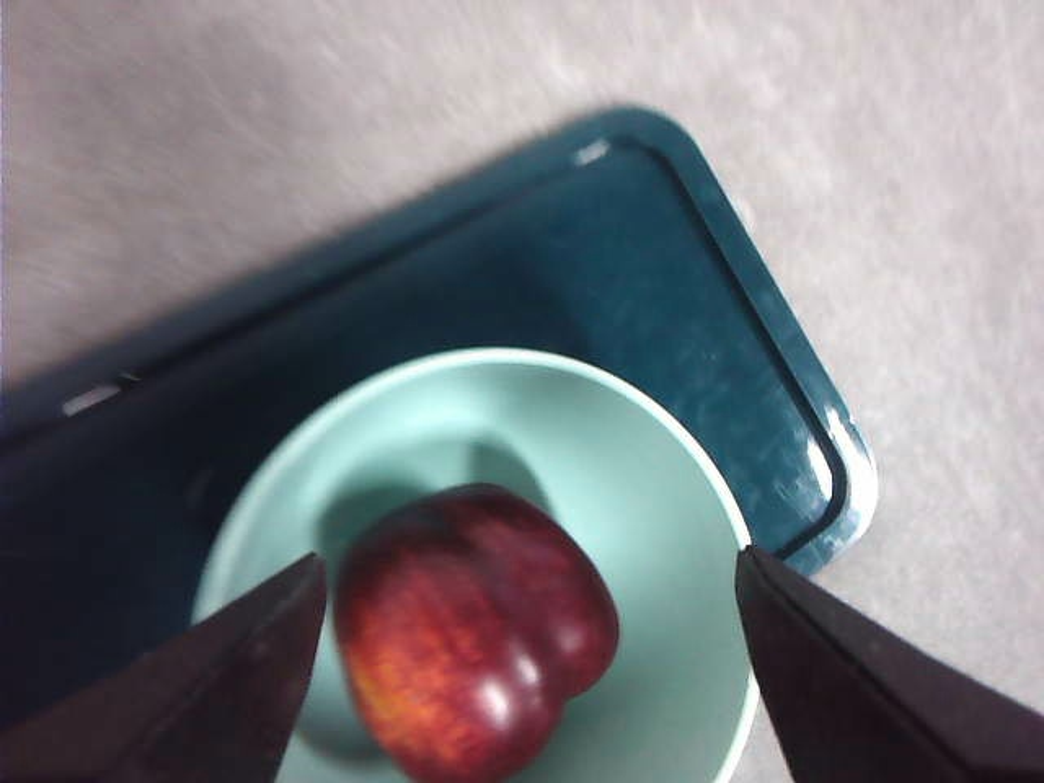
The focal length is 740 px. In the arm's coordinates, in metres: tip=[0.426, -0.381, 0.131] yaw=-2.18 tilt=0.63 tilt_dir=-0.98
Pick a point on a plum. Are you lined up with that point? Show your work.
Plum: pixel (475, 628)
Spot straight below the gripper: (488, 568)
Error right in the picture ≈ -0.004 m
Error up in the picture ≈ -0.012 m
Picture right, in the arm's axes = (cos(yaw), sin(yaw)) = (cos(-2.18), sin(-2.18)) = (-0.572, -0.820)
Picture up, in the arm's axes = (-sin(yaw), cos(yaw)) = (0.820, -0.572)
Move = error right * picture right + error up * picture up = -0.004 * (-0.572, -0.820) + (-0.012) * (0.820, -0.572) = (-0.008, 0.010) m
Goal = tip + move = (0.426, -0.381) + (-0.008, 0.010) = (0.418, -0.371) m
Distance to move = sqrt((-0.008)^2 + 0.010^2) = 0.013 m
Lined up (within 0.02 m)? 0.013 < 0.02, so yes
